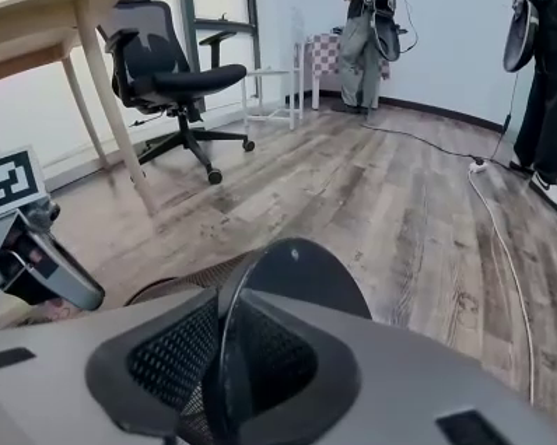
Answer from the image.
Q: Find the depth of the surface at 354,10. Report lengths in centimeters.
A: 137.4 cm
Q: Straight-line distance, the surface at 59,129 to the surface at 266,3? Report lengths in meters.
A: 2.362 m
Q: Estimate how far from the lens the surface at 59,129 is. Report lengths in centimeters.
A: 85.1 cm
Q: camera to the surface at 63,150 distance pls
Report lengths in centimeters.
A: 92.8 cm
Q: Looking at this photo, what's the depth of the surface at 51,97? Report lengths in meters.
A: 0.715 m
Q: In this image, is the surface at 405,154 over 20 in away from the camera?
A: yep
